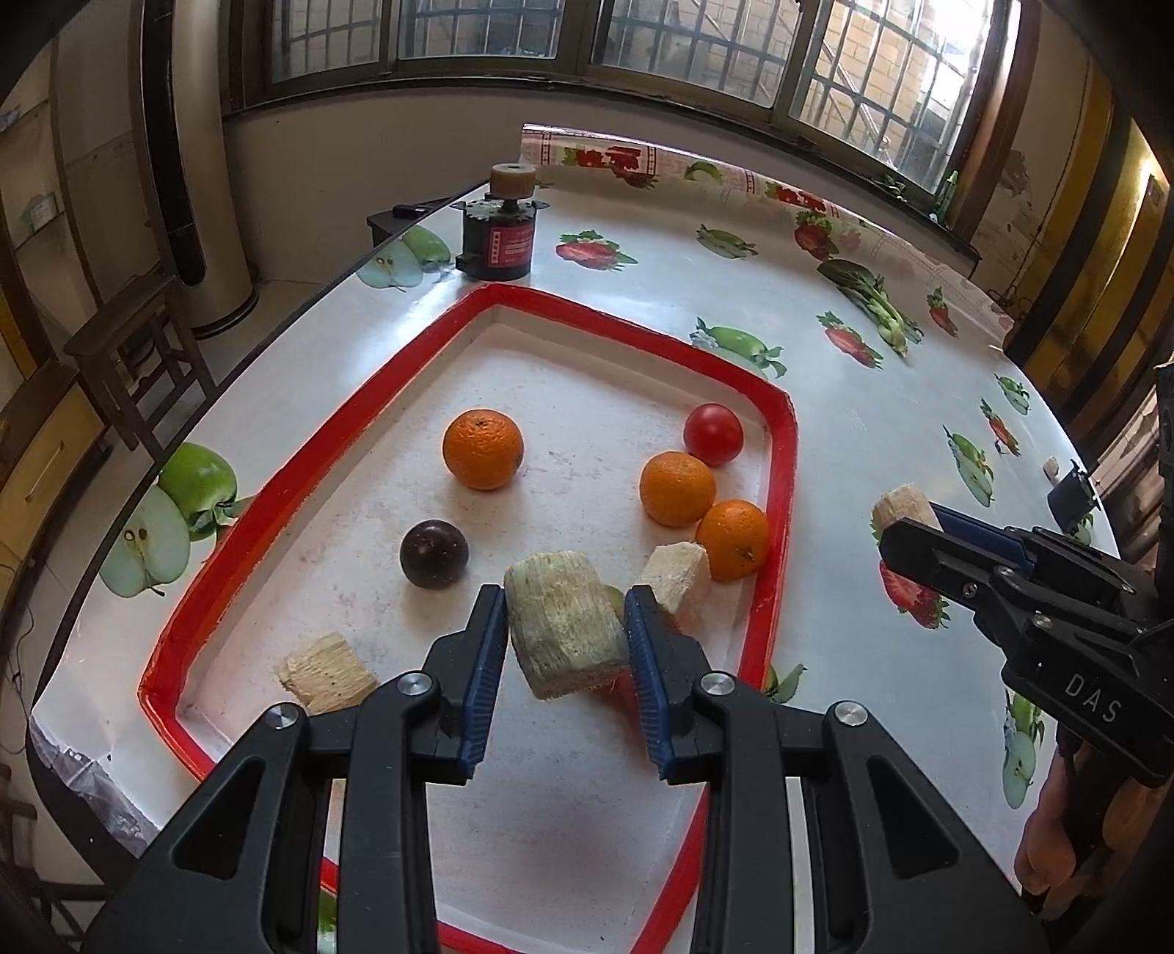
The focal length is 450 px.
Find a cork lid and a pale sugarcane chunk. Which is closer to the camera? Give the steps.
Cork lid: pixel (511, 180), depth ≈ 27.0 cm
Pale sugarcane chunk: pixel (564, 627), depth ≈ 10.6 cm
Comparison: 10.6 < 27.0
Closer to the camera: pale sugarcane chunk
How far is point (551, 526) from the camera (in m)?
0.201
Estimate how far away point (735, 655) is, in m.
0.172
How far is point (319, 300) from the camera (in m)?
0.255
